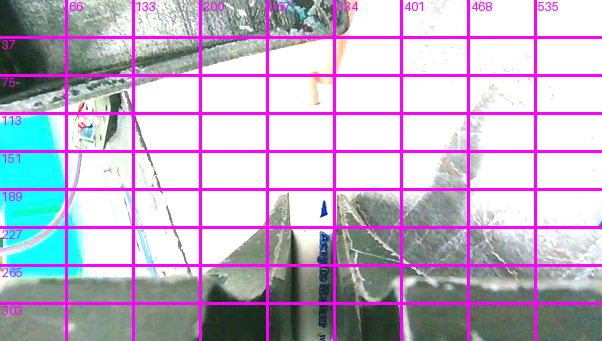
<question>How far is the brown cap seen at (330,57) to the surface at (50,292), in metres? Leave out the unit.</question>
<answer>0.074</answer>
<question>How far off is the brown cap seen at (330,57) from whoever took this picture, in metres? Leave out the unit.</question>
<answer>0.093</answer>
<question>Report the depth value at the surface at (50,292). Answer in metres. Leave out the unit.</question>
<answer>0.035</answer>
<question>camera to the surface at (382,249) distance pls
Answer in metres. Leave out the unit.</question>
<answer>0.094</answer>
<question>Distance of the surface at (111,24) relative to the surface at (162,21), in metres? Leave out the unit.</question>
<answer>0.010</answer>
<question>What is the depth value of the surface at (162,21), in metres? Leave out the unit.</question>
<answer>0.084</answer>
